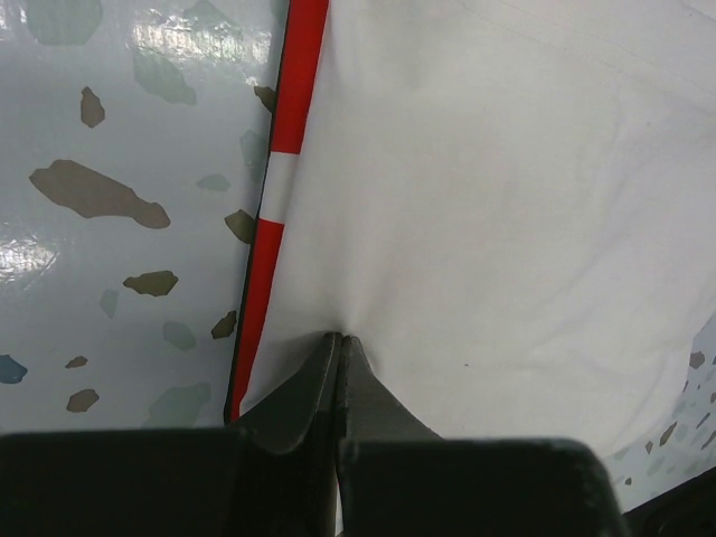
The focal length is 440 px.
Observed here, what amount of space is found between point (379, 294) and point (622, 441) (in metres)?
0.19

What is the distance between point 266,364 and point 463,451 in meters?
0.12

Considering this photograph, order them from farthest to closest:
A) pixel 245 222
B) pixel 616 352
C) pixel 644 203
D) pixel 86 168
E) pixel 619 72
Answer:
pixel 616 352 → pixel 644 203 → pixel 619 72 → pixel 245 222 → pixel 86 168

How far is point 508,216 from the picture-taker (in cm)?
16.4

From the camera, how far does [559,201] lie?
17.1cm

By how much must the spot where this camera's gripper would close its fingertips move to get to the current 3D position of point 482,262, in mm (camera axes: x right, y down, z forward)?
(53, -28, 18)

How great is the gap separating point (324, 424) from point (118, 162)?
84mm

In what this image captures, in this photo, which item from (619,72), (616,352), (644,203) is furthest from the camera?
(616,352)

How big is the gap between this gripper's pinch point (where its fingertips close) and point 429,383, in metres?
0.05

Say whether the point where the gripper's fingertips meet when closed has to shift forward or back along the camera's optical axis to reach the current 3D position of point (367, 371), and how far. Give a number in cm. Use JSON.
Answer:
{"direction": "back", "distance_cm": 4.1}

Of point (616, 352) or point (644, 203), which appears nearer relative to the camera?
point (644, 203)

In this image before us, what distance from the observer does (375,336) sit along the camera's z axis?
15.5cm

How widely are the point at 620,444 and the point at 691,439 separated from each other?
0.14 m

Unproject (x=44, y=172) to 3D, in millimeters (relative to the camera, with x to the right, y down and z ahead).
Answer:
(-77, -24, 103)

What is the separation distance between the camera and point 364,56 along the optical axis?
122 mm

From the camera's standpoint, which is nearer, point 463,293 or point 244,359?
point 244,359

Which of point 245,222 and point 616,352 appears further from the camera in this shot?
point 616,352

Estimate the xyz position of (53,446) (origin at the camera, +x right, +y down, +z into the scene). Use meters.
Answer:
(-0.024, 0.013, 0.032)

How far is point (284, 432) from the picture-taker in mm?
72

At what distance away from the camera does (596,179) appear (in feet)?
0.57

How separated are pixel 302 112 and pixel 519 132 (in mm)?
79

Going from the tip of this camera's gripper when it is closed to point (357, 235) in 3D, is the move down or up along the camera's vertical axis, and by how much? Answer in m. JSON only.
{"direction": "up", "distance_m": 0.036}

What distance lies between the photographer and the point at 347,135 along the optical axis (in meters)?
0.13

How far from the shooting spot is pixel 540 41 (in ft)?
0.48

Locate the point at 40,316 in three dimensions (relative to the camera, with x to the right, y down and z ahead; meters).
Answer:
(-0.084, 0.011, 0.112)

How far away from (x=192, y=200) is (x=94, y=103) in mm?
32

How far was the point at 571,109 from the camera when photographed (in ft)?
0.52
